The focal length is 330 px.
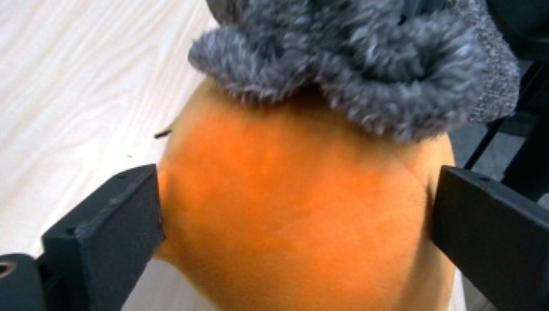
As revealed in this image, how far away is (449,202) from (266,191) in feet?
0.162

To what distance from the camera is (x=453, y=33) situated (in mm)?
84

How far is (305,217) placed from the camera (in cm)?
8.4

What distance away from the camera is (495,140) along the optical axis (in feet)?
3.823

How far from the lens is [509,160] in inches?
44.07

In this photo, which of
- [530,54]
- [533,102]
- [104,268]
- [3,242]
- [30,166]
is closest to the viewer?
[104,268]

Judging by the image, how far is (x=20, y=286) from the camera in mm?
52

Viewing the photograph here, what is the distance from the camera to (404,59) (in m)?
0.086

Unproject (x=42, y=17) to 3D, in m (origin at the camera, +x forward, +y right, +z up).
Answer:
(0.286, -0.208, 0.124)

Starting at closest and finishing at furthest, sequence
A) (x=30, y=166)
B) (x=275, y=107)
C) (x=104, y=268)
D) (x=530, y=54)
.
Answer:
(x=104, y=268)
(x=275, y=107)
(x=30, y=166)
(x=530, y=54)

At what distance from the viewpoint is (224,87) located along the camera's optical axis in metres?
0.091

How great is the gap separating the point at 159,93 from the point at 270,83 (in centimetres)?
17.4

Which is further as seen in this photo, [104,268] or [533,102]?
[533,102]

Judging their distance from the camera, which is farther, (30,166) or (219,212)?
(30,166)

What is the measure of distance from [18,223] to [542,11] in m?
0.406

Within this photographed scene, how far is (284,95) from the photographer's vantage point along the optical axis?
0.085 meters

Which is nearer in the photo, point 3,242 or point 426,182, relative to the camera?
point 426,182

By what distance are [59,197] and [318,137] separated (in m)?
0.172

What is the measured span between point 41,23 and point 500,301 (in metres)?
0.362

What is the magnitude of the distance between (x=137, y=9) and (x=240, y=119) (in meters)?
0.278

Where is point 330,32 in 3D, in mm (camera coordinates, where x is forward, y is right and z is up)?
(89, 15, 33)

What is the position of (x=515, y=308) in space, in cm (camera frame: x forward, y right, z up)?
(6.8, 5.0, -3.2)

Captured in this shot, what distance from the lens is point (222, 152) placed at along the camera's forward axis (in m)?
0.091
